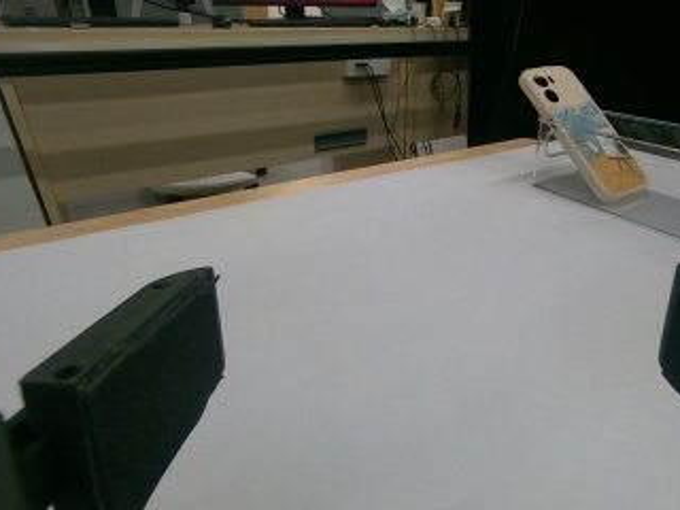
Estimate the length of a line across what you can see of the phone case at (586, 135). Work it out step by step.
Physical size ~ 16.7 cm
Edges: (540, 69), (628, 196)
Size in the image = sqrt((628 - 540)**2 + (196 - 69)**2) = 155 px
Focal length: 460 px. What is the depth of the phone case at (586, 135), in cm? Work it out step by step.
Distance from the camera = focal length * physical size / size in the image = 460 * 16.7 / 155 = 49.6 cm
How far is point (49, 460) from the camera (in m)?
0.054
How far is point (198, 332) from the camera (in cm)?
7.8
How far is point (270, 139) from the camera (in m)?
1.516
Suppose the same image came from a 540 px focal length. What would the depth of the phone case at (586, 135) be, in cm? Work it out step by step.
Distance from the camera = focal length * physical size / size in the image = 540 * 16.7 / 155 = 58.2 cm
